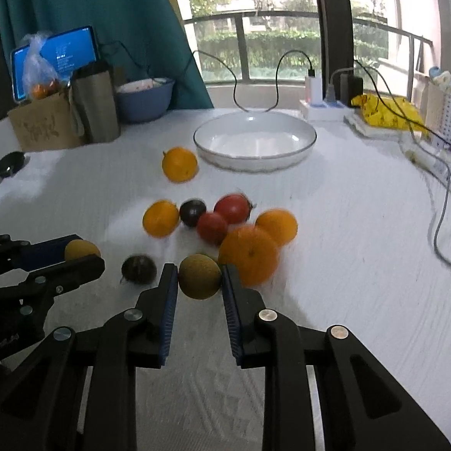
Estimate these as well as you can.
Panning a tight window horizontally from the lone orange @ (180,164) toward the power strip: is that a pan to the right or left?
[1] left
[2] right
2
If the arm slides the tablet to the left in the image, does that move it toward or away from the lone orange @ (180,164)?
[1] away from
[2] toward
1
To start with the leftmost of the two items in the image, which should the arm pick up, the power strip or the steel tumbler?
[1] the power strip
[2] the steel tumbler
2
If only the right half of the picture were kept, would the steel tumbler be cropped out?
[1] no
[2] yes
2
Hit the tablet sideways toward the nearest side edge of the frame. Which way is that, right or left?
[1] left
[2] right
1
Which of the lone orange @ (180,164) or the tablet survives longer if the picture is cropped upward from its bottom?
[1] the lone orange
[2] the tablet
2
